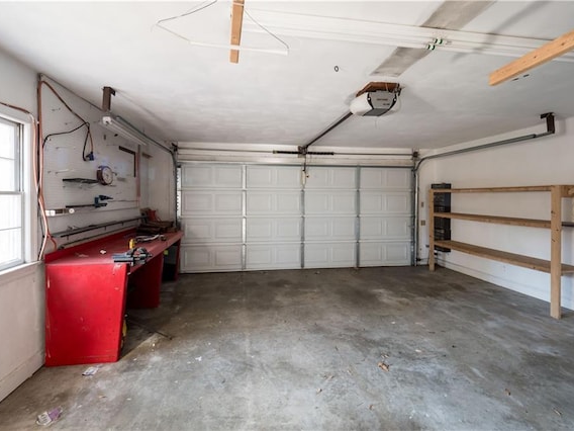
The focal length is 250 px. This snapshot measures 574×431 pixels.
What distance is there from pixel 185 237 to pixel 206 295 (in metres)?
1.58

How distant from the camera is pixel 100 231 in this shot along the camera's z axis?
123 inches

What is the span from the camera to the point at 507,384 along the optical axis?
2045 millimetres

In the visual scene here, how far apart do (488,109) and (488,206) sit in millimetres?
2153

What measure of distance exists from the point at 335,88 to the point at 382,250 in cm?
411

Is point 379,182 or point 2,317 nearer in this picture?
point 2,317

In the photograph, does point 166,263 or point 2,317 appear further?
point 166,263

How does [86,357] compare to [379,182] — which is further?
[379,182]

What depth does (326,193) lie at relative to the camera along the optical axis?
546cm

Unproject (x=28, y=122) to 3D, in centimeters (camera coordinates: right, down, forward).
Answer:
(-209, -75, 203)

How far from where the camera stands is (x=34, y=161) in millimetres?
2086

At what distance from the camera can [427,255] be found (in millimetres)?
5836

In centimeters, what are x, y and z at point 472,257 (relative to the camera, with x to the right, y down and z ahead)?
(356, 81, 493)

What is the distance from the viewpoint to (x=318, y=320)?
3.14 m

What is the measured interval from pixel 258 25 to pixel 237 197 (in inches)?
149

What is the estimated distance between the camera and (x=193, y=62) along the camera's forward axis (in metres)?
2.04

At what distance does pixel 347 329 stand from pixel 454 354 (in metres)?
1.02

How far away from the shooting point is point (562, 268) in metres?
3.24

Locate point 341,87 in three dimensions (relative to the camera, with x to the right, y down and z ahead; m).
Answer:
(0.53, -1.25, 2.50)

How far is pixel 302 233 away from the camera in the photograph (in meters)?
5.40

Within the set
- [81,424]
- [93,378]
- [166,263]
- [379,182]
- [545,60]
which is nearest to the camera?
[545,60]

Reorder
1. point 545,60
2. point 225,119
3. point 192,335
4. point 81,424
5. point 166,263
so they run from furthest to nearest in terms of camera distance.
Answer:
point 166,263 > point 225,119 > point 192,335 > point 81,424 > point 545,60

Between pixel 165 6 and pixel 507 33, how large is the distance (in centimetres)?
215
